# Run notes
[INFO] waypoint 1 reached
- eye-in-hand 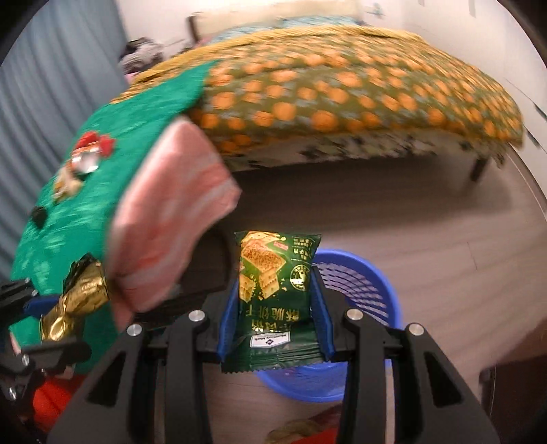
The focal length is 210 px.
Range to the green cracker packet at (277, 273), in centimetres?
Approximately 10.5 centimeters.
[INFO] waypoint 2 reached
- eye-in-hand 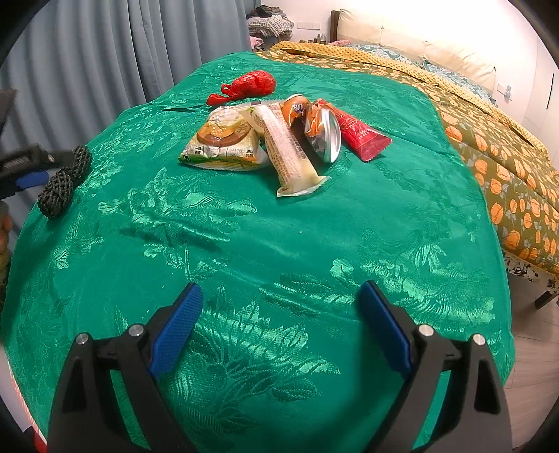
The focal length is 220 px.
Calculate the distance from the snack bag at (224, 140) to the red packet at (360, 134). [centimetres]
I'd say 13.9 centimeters.
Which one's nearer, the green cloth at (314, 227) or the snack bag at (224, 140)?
The green cloth is nearer the lens.
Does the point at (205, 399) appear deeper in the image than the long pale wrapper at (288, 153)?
No.
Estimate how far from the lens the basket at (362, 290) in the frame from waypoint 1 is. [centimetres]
Depth: 37.3 centimeters.
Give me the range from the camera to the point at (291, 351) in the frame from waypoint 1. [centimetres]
Depth: 8.2 centimeters.
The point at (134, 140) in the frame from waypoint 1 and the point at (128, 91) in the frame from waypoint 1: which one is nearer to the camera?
The point at (134, 140) in the frame from waypoint 1 is in front.
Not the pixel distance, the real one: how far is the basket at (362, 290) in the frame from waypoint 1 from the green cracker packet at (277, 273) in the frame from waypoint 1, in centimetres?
Roughly 33.5 centimeters in a straight line.
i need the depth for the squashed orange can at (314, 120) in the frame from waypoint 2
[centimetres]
Maybe 15.4 centimeters.
